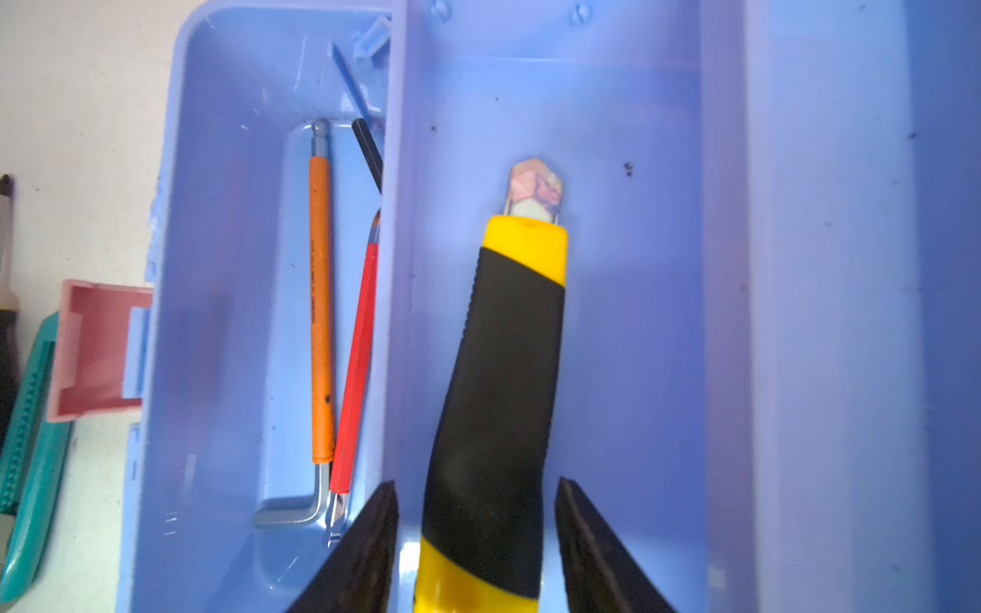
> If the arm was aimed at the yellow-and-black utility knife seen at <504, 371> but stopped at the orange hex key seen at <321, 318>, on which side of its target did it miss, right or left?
left
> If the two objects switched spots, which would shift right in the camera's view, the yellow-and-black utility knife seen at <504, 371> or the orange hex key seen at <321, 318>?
the orange hex key
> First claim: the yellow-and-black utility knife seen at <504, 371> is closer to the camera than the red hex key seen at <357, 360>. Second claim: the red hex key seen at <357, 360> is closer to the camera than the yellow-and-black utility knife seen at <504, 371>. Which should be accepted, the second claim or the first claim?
the first claim
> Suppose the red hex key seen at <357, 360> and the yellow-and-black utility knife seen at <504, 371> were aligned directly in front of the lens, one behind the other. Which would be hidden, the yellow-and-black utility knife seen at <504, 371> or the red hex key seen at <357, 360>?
the red hex key
